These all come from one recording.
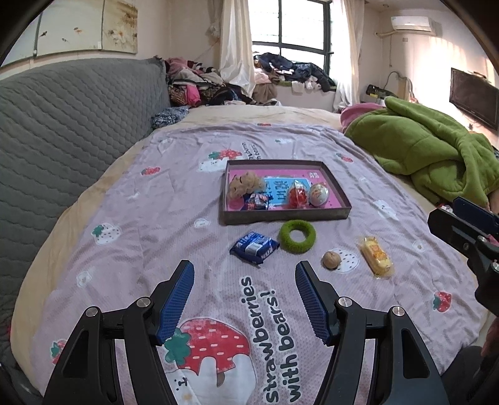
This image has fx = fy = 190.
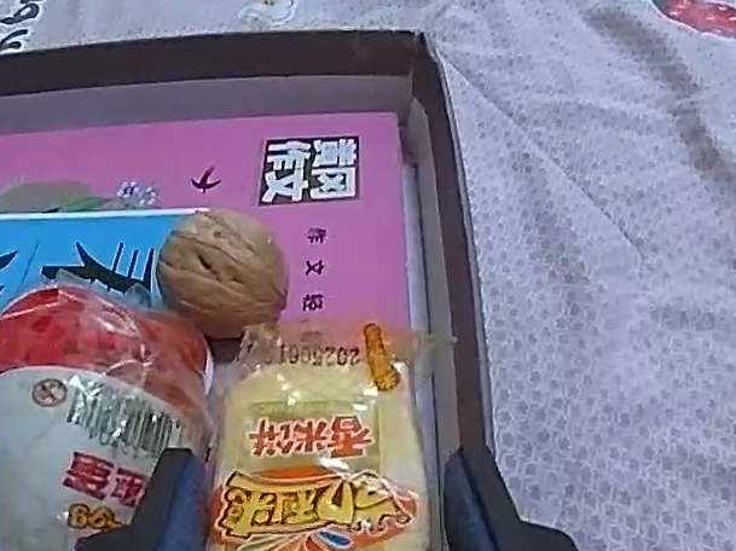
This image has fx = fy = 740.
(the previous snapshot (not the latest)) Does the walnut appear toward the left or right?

right

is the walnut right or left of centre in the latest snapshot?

left

